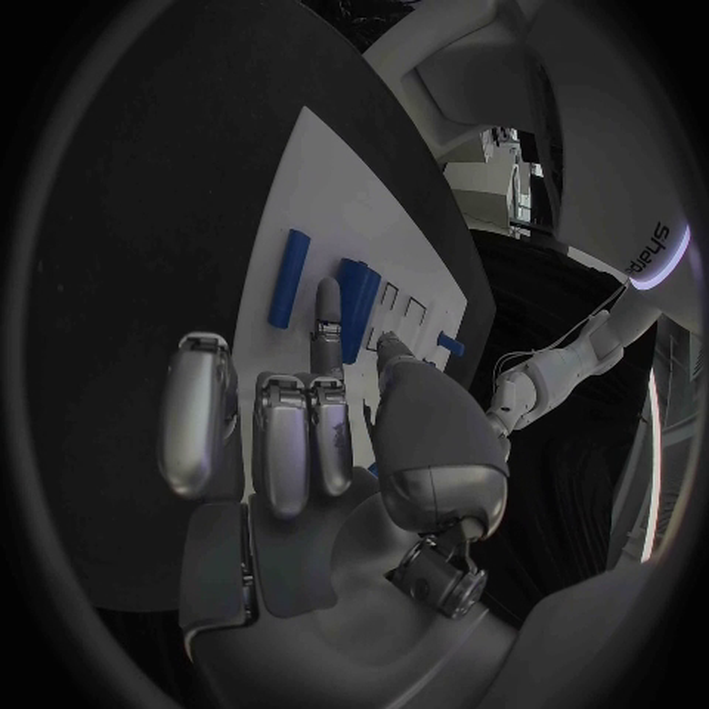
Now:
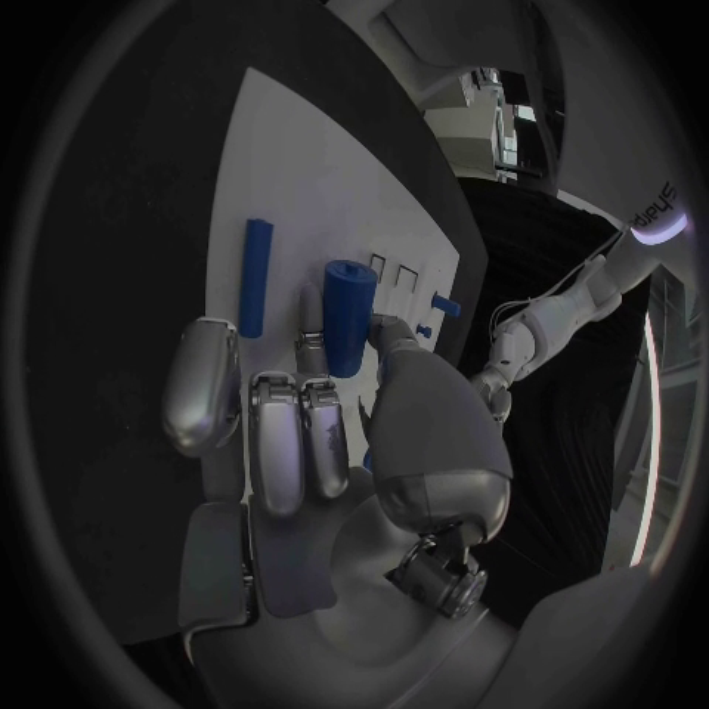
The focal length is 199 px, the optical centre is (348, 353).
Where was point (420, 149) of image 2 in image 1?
[436, 198]
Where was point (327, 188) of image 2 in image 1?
[355, 219]
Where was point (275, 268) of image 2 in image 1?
[306, 275]
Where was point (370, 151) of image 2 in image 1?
[393, 194]
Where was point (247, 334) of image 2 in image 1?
[276, 324]
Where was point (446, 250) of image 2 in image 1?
[455, 293]
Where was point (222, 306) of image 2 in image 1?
[257, 295]
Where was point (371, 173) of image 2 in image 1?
[393, 213]
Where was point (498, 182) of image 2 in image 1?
[511, 237]
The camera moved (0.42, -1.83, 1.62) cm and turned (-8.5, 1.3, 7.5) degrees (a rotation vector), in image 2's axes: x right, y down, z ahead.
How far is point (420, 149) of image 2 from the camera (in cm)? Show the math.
Same point in image 1: (436, 198)
Lens distortion: too large to triangulate
Estimated depth ≈ 16.4 cm
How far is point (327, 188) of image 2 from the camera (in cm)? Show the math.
Same point in image 1: (355, 219)
Lens distortion: too large to triangulate
Estimated depth ≈ 11.5 cm
